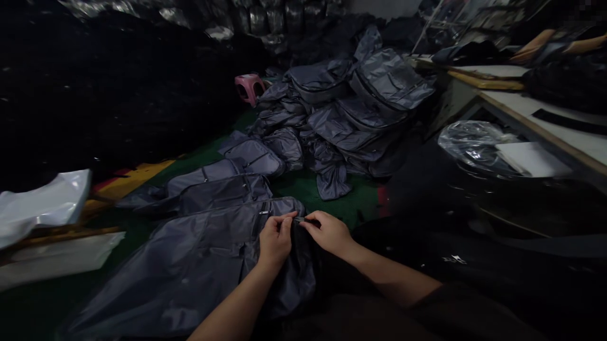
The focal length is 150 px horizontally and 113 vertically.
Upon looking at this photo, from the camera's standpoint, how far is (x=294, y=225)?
0.343 metres

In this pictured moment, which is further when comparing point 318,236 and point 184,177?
point 184,177

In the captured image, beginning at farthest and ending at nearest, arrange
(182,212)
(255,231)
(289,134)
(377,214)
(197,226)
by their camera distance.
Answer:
1. (289,134)
2. (377,214)
3. (182,212)
4. (197,226)
5. (255,231)

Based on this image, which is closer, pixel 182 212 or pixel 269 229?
pixel 269 229

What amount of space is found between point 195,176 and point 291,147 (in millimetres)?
726

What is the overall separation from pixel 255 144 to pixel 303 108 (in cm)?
53.2

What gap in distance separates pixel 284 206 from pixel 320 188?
723 millimetres

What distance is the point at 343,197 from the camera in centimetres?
105.9

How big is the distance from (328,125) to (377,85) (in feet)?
1.249

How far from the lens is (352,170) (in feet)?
3.798

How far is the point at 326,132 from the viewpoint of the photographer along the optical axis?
1.007m

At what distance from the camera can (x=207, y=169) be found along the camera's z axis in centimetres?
107.6

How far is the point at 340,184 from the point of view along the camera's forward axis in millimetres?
1118

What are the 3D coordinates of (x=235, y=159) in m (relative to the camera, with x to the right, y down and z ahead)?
(-0.553, -0.136, 1.153)

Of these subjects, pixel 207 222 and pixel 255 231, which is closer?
pixel 255 231

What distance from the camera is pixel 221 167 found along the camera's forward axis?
1061mm

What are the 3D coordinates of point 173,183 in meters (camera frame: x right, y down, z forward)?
(-0.922, 0.101, 1.023)

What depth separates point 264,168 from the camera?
3.583ft

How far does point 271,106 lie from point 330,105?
690 millimetres

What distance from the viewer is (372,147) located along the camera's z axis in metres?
1.057

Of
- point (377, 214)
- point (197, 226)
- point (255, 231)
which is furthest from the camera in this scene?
point (377, 214)

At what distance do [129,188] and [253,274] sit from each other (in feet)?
5.062

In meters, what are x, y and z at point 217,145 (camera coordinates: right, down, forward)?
(-0.834, -0.332, 1.378)
